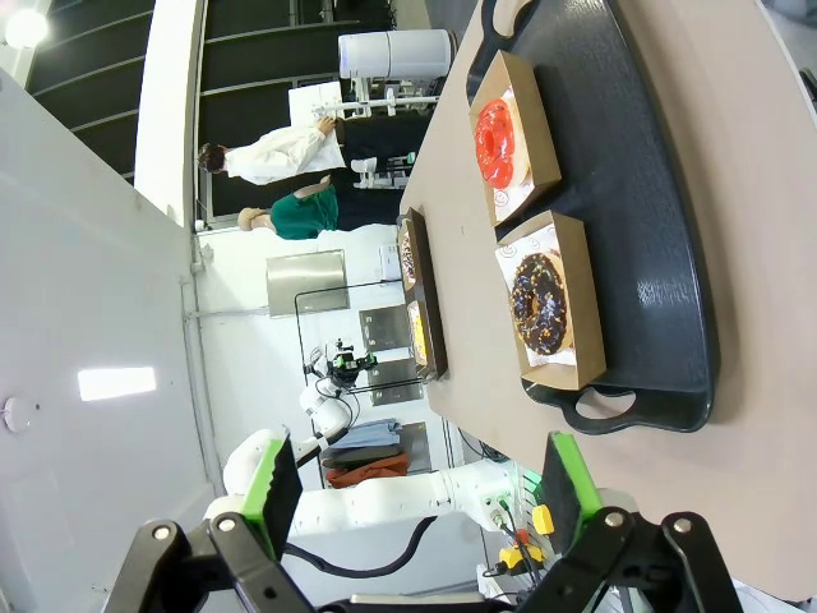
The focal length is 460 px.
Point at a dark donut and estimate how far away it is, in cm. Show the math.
Position in the image: (540, 303)
Endpoints: (539, 254), (539, 353)
Size in the image = 353 − 254 = 99 px
Real size ≈ 8.8 cm
Distance = focal length × real size ÷ size in the image = 460 × 8.8 ÷ 99 = 40.9 cm
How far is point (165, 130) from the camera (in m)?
3.735
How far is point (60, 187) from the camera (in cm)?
203.9
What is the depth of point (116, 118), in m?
3.556
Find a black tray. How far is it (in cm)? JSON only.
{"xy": [622, 185], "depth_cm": 29.7}
